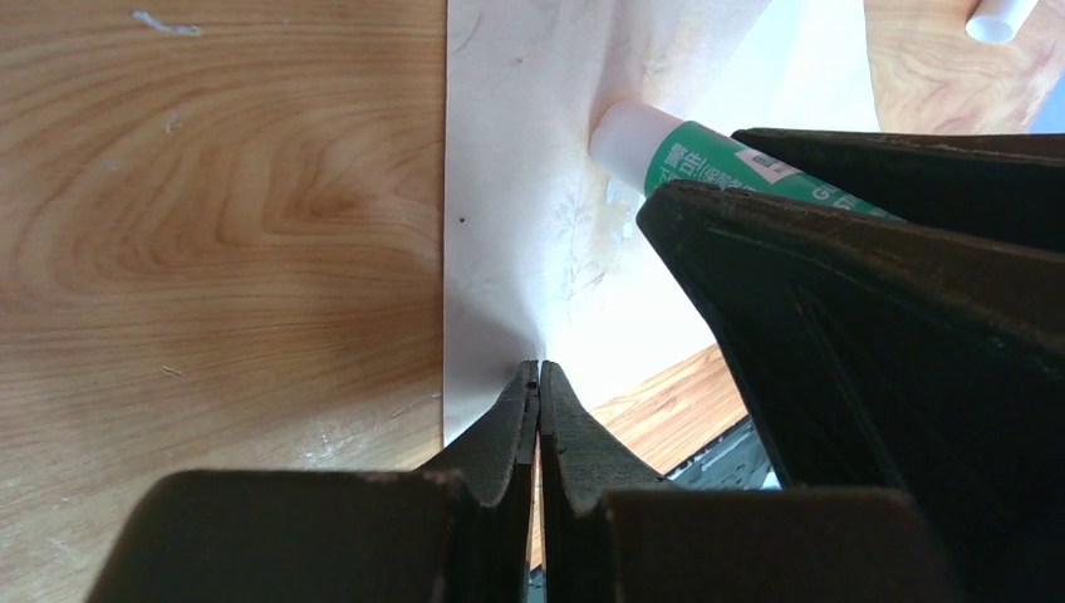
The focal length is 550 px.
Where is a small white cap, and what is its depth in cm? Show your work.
Location: (631, 132)
Edge pixels: (611, 172), (649, 105)
Span in pixels = sqrt((649 - 611)**2 + (172 - 105)**2) = 77 px
Actual span ~ 1.6 cm
Depth = focal length * actual span / span in pixels = 550 * 1.6 / 77 = 11.4 cm
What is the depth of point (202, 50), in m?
0.07
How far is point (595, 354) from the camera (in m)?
0.17
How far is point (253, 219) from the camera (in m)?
0.09
